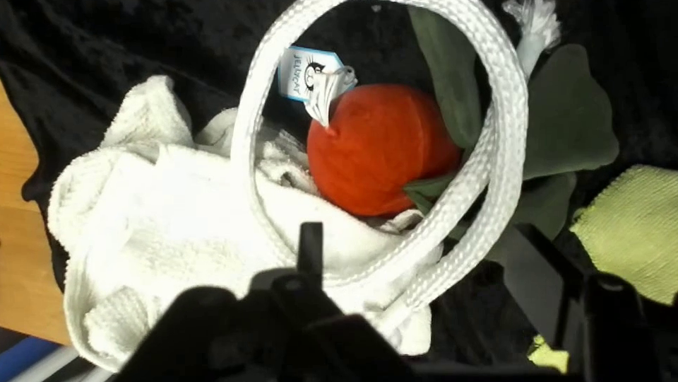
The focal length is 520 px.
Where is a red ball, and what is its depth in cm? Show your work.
Pixel: (373, 149)
Opposite edges: (316, 183), (441, 116)
Span in the image = sqrt((441 - 316)^2 + (183 - 116)^2) = 142 px
Physical span ≈ 7.2 cm
Depth = focal length * physical span / span in the image = 520 * 7.2 / 142 = 26.4 cm
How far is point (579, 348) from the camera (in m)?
0.102
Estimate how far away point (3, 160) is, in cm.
44.1
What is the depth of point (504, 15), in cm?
27.1
